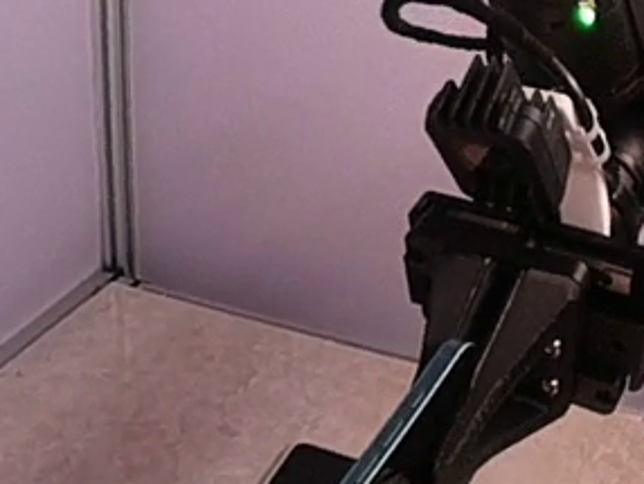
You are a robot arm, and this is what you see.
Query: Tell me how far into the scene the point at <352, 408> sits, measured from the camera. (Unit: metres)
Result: 0.721 m or so.
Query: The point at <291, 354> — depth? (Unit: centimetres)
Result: 78.8 cm, roughly.
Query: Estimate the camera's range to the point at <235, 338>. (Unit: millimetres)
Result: 807 mm or so.
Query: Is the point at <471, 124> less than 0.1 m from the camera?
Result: No.
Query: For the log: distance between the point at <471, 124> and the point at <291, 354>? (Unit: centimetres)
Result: About 59.1 cm, straight-line.
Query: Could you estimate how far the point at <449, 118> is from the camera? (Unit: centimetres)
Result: Maybe 22.6 cm.
